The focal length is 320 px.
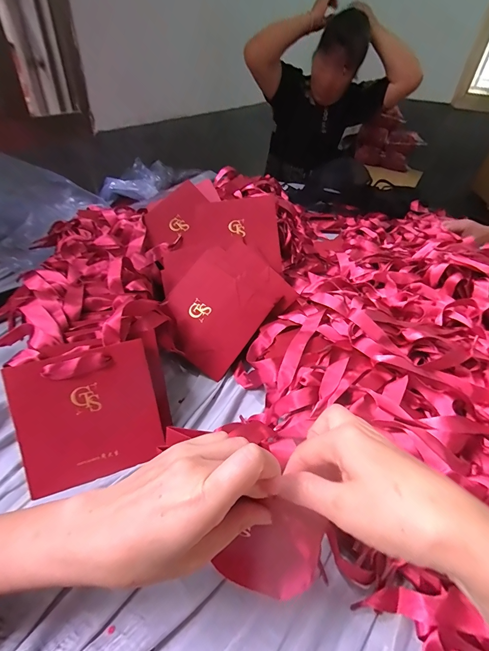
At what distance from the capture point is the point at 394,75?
111.2 cm

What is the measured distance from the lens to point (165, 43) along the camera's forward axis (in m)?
1.081

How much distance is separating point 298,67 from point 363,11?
257mm

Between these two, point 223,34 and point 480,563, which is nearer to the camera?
point 480,563

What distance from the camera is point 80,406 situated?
0.345 meters

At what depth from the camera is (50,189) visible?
70.0 cm

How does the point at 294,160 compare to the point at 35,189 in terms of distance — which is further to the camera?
the point at 294,160

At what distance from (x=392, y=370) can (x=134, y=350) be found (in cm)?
30.5

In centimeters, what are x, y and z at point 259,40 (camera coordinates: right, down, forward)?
(4.7, -92.6, 103.9)

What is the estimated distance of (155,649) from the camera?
253 mm

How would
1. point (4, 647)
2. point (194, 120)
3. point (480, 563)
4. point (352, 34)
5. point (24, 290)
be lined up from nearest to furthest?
point (480, 563)
point (4, 647)
point (24, 290)
point (352, 34)
point (194, 120)

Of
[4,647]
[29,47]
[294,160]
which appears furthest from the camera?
[294,160]

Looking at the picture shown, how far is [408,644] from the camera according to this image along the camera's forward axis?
0.874 ft

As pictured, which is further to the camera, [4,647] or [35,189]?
[35,189]

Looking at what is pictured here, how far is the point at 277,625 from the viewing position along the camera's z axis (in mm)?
270

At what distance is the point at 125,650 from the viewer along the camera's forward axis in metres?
0.244

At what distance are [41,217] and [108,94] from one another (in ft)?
1.555

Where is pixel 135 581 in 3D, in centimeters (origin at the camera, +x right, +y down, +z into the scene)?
(-6.0, 14.1, 17.6)

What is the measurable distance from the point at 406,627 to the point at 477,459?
0.170 meters

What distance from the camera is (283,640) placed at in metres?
0.263

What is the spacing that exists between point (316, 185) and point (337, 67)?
1.440 ft

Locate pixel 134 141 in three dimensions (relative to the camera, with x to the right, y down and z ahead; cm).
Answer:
(-35.1, -58.8, 102.0)

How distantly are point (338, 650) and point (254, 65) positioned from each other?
1.437m
